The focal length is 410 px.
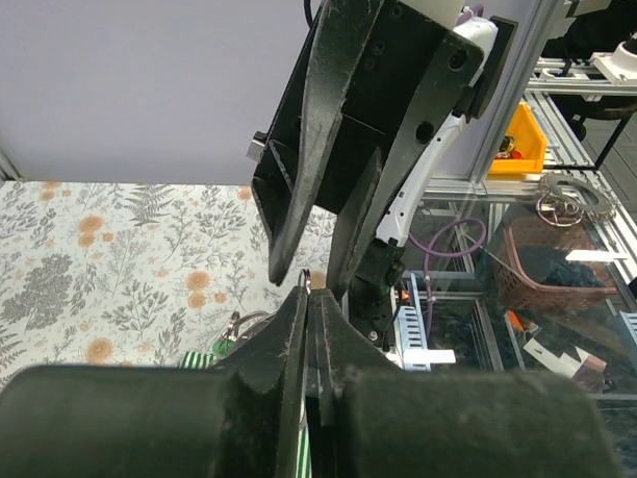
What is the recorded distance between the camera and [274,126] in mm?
196

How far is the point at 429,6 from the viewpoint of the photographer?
0.17m

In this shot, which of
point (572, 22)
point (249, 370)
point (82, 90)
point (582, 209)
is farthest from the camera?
point (572, 22)

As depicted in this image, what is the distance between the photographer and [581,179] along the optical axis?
89.8 centimetres

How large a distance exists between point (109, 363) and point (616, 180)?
2584 millimetres

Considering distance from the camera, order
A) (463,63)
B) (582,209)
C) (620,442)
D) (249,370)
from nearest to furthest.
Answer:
1. (249,370)
2. (463,63)
3. (620,442)
4. (582,209)

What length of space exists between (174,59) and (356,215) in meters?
0.68

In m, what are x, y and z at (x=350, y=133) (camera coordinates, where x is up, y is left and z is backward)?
(0.051, -0.015, -0.196)

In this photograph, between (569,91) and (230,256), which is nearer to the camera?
(230,256)

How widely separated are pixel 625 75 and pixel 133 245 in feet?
4.41

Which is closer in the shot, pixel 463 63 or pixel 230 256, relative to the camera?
pixel 463 63

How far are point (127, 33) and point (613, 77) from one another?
4.076 ft

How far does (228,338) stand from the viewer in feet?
2.03

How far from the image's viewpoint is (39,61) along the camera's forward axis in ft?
2.34

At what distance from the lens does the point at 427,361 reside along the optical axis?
60.7 centimetres

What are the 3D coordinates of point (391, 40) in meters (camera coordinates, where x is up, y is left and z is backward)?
(0.087, -0.032, -0.177)

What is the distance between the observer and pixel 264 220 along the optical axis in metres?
0.18

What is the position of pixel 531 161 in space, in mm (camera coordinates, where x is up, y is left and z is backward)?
(167, -461, -875)

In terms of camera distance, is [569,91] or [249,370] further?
[569,91]

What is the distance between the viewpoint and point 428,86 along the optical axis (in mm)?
170

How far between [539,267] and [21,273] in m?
0.92

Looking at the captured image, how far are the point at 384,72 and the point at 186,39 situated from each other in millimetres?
619

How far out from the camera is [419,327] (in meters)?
0.65
